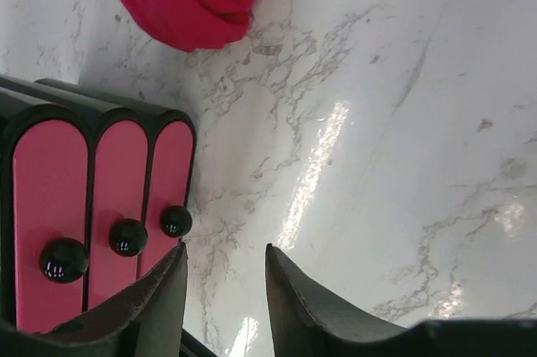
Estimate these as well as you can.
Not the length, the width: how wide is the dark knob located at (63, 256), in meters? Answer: 0.029 meters
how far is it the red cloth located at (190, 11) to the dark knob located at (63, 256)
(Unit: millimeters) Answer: 198 millimeters
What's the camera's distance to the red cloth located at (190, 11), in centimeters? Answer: 27.7 centimeters
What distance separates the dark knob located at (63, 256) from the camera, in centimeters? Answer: 24.1 centimeters
